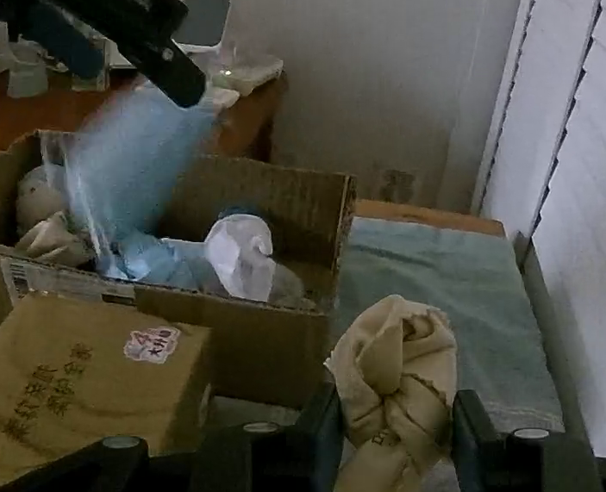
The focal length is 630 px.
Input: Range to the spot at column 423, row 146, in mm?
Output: Depth: 1028 mm.
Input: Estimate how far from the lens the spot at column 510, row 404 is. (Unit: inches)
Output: Around 12.6 in.
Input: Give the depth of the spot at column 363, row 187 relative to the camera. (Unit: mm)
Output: Approximately 1080 mm.
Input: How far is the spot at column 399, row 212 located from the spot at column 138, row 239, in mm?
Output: 235 mm
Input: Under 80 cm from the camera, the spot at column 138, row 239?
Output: Yep.
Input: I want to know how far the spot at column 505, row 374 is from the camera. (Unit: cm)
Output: About 34.3 cm.
